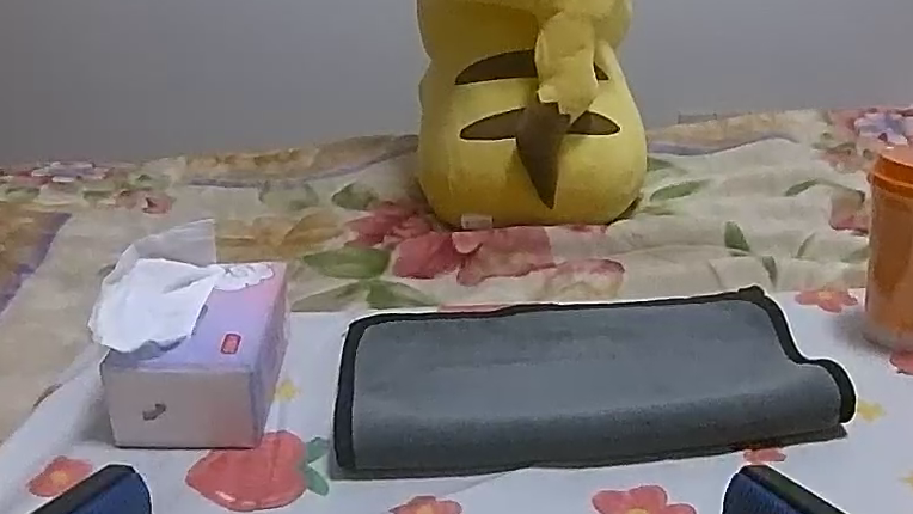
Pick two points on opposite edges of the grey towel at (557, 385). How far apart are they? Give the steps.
Real size ~ 30.3 cm
Edges: (335, 401), (840, 365)
Size in pixels = sqrt((840 - 335)**2 + (401 - 365)**2) = 506 px
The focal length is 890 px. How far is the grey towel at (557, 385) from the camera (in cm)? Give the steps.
Depth = focal length * real size / size in pixels = 890 * 30.3 / 506 = 53.3 cm
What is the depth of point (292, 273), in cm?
80.2
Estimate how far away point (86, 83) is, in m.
1.802
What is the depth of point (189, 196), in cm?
101.1
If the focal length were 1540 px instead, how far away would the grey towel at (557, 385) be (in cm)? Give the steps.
Depth = focal length * real size / size in pixels = 1540 * 30.3 / 506 = 92.2 cm
